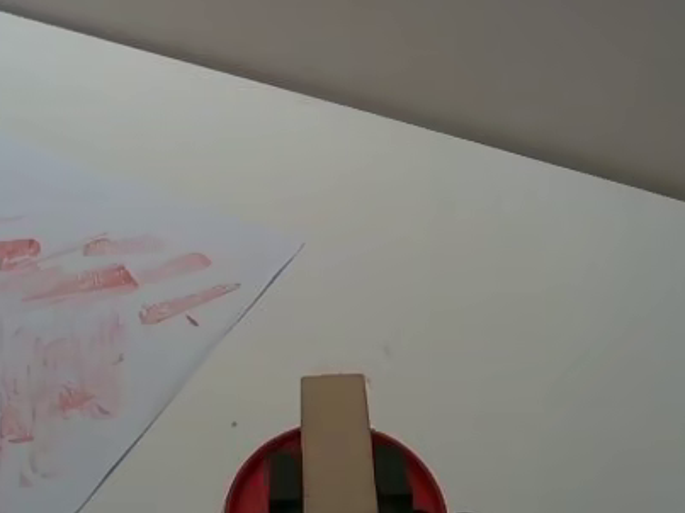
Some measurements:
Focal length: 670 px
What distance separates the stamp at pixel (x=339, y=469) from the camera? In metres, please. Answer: 0.154m.
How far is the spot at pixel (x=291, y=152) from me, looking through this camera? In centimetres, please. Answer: 36.1cm.
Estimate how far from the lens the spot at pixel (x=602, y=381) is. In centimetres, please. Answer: 25.3cm.
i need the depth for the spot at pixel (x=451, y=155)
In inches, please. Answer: 14.5in.
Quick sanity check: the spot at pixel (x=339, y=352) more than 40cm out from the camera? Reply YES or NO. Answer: NO.
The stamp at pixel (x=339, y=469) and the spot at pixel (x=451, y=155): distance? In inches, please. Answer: 9.7in.
